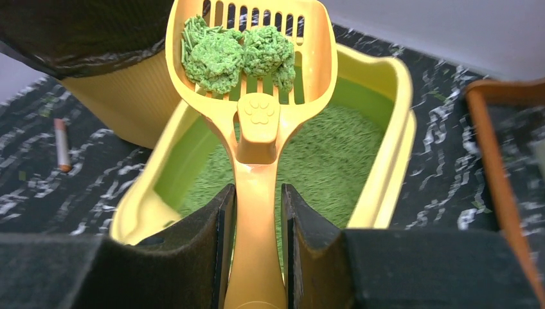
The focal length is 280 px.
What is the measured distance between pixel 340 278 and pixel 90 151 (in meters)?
0.55

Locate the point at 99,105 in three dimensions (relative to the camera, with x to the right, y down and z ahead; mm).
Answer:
(-238, -72, 379)

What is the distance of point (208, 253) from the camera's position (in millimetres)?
80

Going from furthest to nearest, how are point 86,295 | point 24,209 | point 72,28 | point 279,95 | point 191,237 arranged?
point 24,209
point 72,28
point 279,95
point 191,237
point 86,295

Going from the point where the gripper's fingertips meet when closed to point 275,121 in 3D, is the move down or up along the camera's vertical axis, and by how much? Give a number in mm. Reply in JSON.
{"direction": "up", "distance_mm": 34}

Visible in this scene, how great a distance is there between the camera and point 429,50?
54.6cm

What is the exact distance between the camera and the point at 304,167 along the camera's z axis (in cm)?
40.8

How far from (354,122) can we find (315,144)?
0.07 m

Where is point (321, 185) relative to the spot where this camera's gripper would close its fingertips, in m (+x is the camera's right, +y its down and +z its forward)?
(0.075, 0.021, 0.242)

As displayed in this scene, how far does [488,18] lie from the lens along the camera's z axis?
0.46m

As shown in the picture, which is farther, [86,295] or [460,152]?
[460,152]

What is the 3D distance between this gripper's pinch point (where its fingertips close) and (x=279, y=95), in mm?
68

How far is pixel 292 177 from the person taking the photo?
39.6cm

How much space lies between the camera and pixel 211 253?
8.3 cm

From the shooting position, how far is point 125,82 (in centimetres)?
31.1

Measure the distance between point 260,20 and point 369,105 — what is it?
0.872 feet

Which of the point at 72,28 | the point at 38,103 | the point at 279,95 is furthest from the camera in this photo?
the point at 38,103

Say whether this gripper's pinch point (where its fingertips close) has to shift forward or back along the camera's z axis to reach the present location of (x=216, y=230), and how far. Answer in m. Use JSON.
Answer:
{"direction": "back", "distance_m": 0.056}

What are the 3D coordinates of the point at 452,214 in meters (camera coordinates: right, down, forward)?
(0.242, 0.076, 0.371)

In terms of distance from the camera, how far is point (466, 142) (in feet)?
1.41

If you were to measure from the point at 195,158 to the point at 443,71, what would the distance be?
472 mm

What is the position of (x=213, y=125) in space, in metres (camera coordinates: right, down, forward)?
(-0.030, -0.017, 0.143)

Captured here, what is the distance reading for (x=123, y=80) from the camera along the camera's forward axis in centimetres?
30.8

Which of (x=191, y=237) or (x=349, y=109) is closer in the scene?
(x=191, y=237)

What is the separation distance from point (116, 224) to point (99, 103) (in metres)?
0.17

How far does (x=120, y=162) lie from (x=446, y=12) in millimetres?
626

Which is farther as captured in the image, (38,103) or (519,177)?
(38,103)
